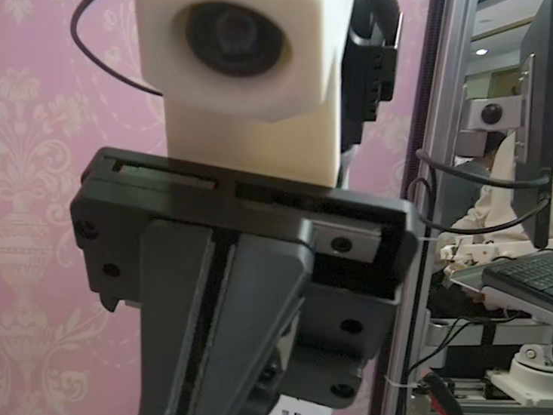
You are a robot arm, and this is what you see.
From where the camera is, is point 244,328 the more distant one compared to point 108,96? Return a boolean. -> False
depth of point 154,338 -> Depth: 12.4 cm.
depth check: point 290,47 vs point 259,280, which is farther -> Probably point 259,280.
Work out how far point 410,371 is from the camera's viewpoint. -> Approximately 74.7 cm.
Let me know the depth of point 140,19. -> It's about 9.2 cm away.
